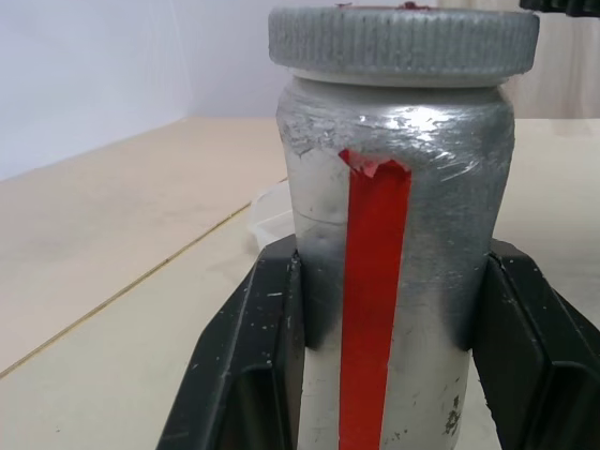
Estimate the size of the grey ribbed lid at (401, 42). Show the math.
True span: about 4.2 cm
Edges: (269, 40), (535, 46)
Span in the image = sqrt((535 - 269)^2 + (46 - 40)^2) = 266 px
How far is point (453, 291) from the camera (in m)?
0.075
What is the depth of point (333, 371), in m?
0.087
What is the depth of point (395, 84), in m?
0.061
